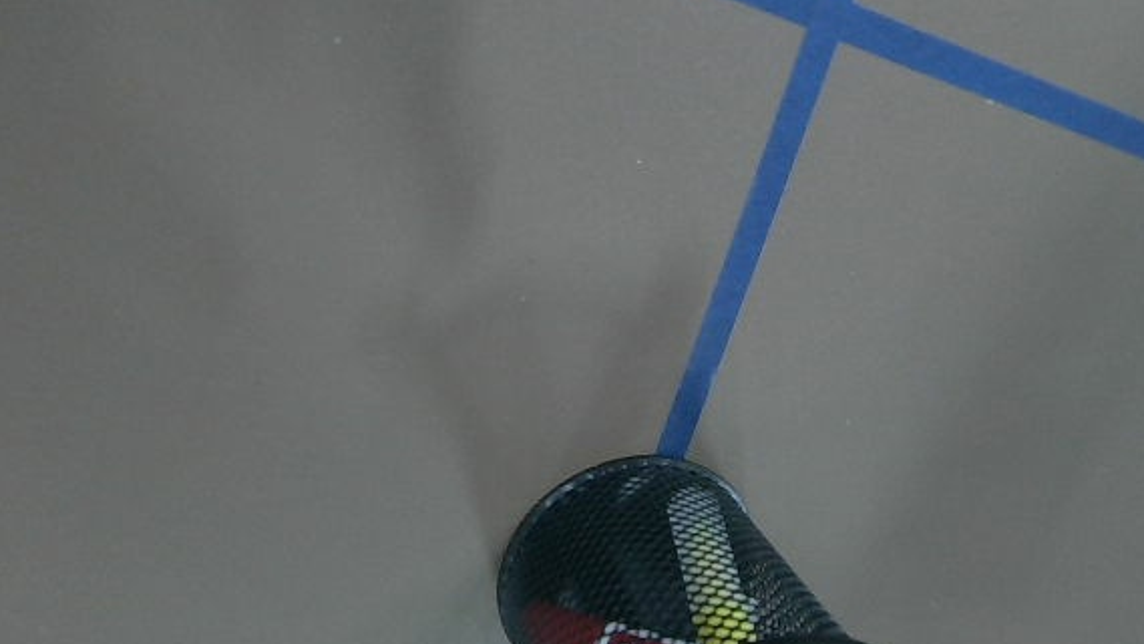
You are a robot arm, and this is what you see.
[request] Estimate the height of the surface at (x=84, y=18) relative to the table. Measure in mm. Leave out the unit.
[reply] 0
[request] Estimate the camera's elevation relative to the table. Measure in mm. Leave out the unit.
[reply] 236
